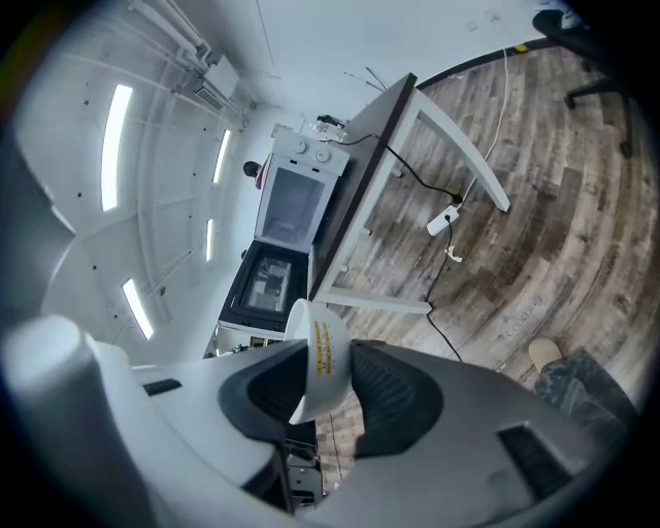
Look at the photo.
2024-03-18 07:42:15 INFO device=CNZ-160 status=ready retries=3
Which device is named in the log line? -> CNZ-160
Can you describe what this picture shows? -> A gripper holds a white, curved object with yellow writing in a bright room with a white microwave on a table and a plank floor below.
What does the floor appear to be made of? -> It seems to be made of wood or wood-look planks.
Which one's further back, the surface at column 334, row 269 or the surface at column 318, row 315? -> the surface at column 334, row 269
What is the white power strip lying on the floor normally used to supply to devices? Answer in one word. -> Electricity
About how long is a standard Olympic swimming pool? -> An Olympic swimming pool is 50 metres long.
